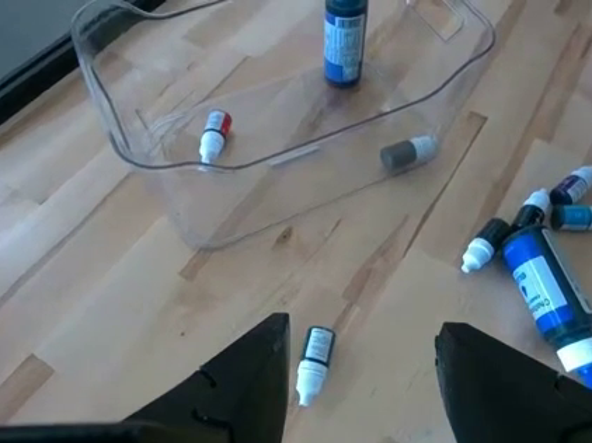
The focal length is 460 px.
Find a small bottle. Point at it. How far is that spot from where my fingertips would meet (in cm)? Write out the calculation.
Where the fingertips would meet: pixel (368, 336), depth ≈ 11.0 cm
Small bottle: pixel (312, 360), depth ≈ 27.9 cm
Ahead = object depth - fingertip depth = 27.9 - 11.0 = 16.9 cm
Right of the fingertips ≈ -1.9 cm
Down from the fingertips ≈ 4.5 cm
Straight-line distance = sqrt(ahead^2 + right^2 + down^2) = sqrt(16.9^2 + (-1.9)^2 + 4.5^2) = 17.6 cm
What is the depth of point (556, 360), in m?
0.298
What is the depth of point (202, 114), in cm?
40.3
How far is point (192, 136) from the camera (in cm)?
39.1
